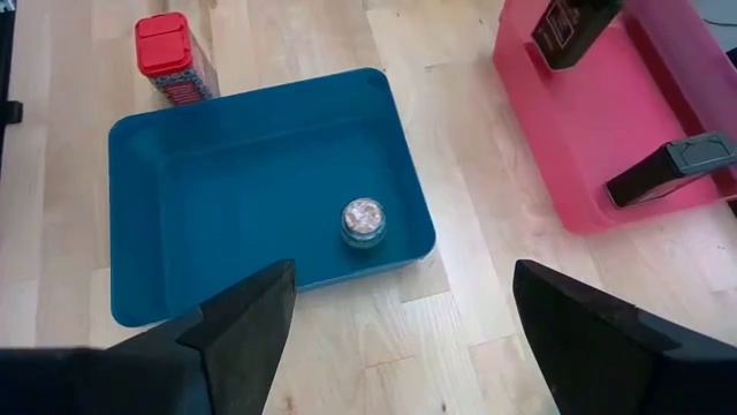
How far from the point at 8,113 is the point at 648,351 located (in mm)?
570

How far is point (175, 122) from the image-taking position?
0.348 metres

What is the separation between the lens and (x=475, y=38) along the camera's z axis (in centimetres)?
44.5

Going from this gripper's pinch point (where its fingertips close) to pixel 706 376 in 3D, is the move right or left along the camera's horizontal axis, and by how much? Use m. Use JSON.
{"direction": "right", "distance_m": 0.037}

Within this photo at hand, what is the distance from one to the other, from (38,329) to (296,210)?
254 millimetres

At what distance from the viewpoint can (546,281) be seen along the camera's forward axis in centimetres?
9.0

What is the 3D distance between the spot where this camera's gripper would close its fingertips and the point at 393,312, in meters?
0.245

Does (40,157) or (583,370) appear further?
(40,157)

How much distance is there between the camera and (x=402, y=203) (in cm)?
37.3

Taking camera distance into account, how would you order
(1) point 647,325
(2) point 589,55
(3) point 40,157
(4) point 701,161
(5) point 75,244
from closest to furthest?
(1) point 647,325
(4) point 701,161
(5) point 75,244
(3) point 40,157
(2) point 589,55

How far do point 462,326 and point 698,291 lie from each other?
0.227 metres

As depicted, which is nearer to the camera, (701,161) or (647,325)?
(647,325)

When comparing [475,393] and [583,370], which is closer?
[583,370]

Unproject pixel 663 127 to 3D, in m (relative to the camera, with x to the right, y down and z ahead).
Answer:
(0.317, -0.088, 0.401)

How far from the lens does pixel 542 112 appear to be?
1.167ft

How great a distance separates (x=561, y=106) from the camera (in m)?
0.413

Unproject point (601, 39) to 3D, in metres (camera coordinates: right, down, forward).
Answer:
(0.274, -0.202, 0.442)

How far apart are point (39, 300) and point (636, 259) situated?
56.5 centimetres

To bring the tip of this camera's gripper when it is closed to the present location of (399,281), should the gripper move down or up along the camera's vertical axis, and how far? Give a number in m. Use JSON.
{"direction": "down", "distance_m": 0.049}

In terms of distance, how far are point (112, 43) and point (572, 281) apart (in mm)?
544

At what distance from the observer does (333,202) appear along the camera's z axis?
1.236 feet

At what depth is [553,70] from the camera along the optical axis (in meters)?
0.427

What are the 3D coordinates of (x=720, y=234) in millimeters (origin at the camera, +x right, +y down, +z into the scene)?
(344, 25, 366)

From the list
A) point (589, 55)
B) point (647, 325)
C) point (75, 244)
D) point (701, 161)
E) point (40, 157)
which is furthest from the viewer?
point (589, 55)

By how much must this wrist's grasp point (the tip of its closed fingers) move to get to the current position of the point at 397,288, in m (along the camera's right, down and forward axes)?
(0.014, 0.055, 0.240)

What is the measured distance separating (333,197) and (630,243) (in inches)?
11.63

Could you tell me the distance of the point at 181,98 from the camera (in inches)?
14.69
